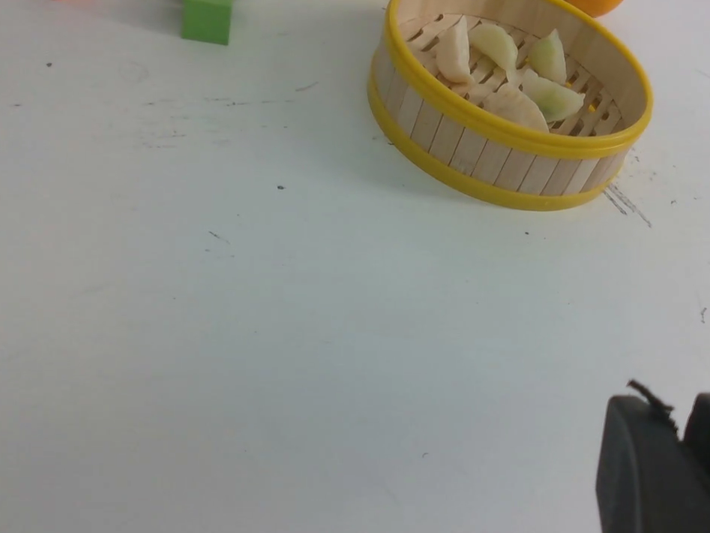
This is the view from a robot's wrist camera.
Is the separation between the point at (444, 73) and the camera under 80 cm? Yep
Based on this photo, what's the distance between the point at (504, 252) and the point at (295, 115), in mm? 184
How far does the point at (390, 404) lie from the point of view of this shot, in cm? 36.2
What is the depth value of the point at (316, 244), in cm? 42.6
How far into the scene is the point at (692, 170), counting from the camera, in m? 0.589
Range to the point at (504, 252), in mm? 461
